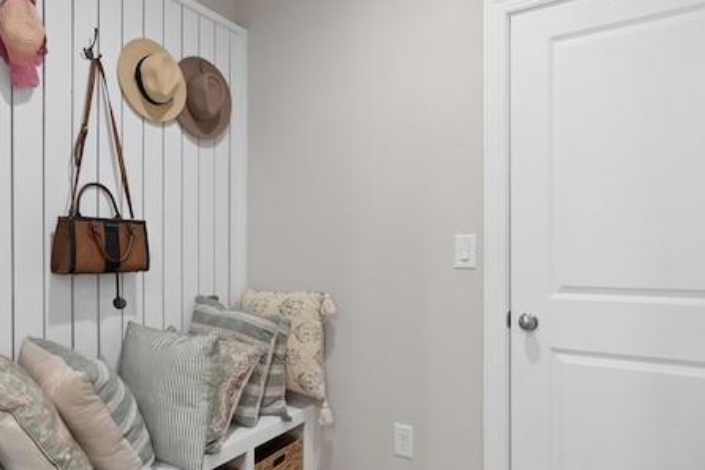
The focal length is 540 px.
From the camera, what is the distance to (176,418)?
168 centimetres

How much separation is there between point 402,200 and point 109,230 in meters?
1.11

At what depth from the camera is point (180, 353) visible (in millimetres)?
1736

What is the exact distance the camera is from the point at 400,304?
219cm

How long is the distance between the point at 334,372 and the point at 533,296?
911 mm

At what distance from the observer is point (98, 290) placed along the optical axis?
1.94 metres

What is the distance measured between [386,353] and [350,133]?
3.07 ft

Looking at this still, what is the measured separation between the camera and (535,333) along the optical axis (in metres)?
1.92

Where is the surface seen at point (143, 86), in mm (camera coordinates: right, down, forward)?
(-818, -578, 2081)

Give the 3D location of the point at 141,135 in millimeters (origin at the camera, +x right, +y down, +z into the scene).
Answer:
(-834, -392, 2104)

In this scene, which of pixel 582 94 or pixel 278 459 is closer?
pixel 582 94

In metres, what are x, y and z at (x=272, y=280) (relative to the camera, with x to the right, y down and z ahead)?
(-0.38, 0.22, 2.52)

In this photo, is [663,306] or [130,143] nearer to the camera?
[663,306]

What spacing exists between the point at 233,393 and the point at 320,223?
833mm

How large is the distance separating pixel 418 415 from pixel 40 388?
4.42 ft

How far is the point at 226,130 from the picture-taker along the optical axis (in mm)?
2536

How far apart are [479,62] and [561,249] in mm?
738

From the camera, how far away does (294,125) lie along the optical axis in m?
2.48

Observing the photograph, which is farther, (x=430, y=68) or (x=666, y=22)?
(x=430, y=68)

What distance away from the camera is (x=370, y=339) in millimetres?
2255

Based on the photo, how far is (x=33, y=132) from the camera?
175 centimetres
